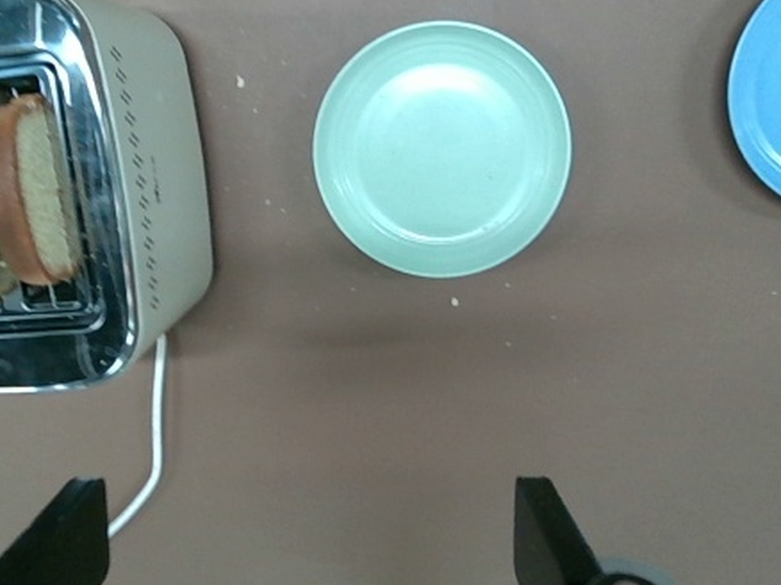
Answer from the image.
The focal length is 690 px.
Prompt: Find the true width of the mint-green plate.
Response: The mint-green plate has a width of 199 mm.

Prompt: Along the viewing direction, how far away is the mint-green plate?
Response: Measured from the camera, the mint-green plate is 554 mm away.

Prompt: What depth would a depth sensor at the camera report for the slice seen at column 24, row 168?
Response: The z-distance from the camera to the slice seen at column 24, row 168 is 368 mm.

